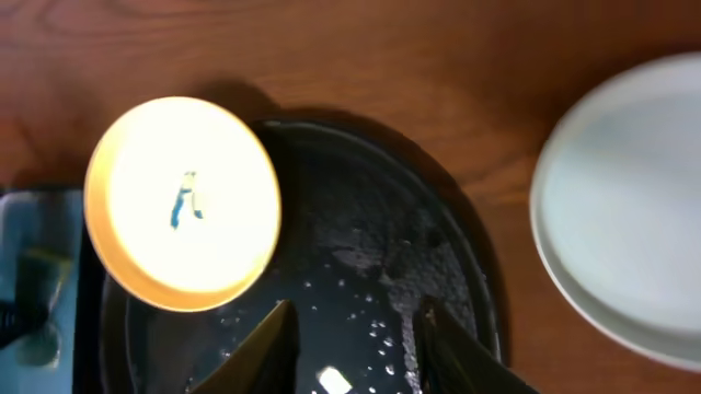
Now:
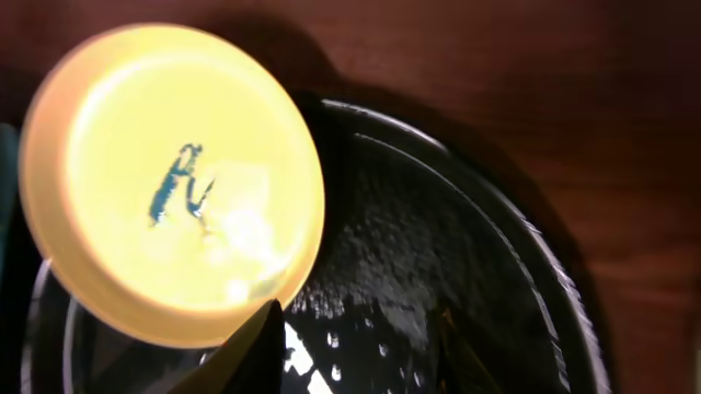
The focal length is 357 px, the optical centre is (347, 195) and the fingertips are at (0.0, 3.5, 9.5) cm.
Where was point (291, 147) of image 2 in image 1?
[251, 156]
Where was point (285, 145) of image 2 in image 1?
[246, 156]
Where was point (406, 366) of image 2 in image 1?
[359, 291]
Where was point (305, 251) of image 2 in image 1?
[273, 230]
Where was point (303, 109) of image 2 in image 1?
[258, 133]
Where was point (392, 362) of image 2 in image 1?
[349, 289]
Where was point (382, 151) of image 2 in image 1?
[314, 149]
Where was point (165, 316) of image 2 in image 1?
[193, 297]
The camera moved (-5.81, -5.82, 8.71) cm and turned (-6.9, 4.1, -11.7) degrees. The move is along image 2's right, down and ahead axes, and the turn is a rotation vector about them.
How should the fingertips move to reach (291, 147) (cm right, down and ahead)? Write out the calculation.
Match in image 1: (251, 156)
Lens distortion: small
Without the rotation = (251, 156) rotated by (6.9, -4.1, 11.7) degrees = (235, 88)
Disparity in y = 88 - 147 = -59 px
Pixels from centre = 88 - 195 = -107 px
Depth = (focal length * move down - pixels from centre * move ahead) / disparity = (357 * (-5.82) - (-107) * 8.71) / (-59) = (-2077.74 - (-931.97)) / (-59) = -1145.77 / (-59) = 19.4 cm
Right of the camera = (x - centre x) * depth / focal length = (291 - 347) * 19.4 / 357 = -3.0 cm
Down from the camera = (y - centre y) * depth / focal length = (147 - 195) * 19.4 / 357 = -2.6 cm
From the fingertips = (right, down, depth) - fingertips = (-3.0, -2.6, 19.4) - (0.0, 3.5, 9.5) = (-3.0, -6.1, 9.9) cm
Would the fingertips close on that exact spot? no
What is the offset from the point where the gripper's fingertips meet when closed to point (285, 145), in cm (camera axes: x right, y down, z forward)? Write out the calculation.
Match in image 1: (246, 156)
Lens distortion: small
Without the rotation = (246, 156) rotated by (6.9, -4.1, 11.7) degrees = (230, 87)
Disparity in y = 87 - 145 = -58 px
Pixels from centre = 87 - 195 = -108 px
Depth = (focal length * move down - pixels from centre * move ahead) / disparity = (357 * (-5.82) - (-108) * 8.71) / (-58) = (-2077.74 - (-940.68)) / (-58) = -1137.06 / (-58) = 19.6 cm
Right of the camera = (x - centre x) * depth / focal length = (285 - 347) * 19.6 / 357 = -3.4 cm
Down from the camera = (y - centre y) * depth / focal length = (145 - 195) * 19.6 / 357 = -2.7 cm
From the fingertips = (right, down, depth) - fingertips = (-3.4, -2.7, 19.6) - (0.0, 3.5, 9.5) = (-3.4, -6.2, 10.1) cm
Would the fingertips close on that exact spot? no
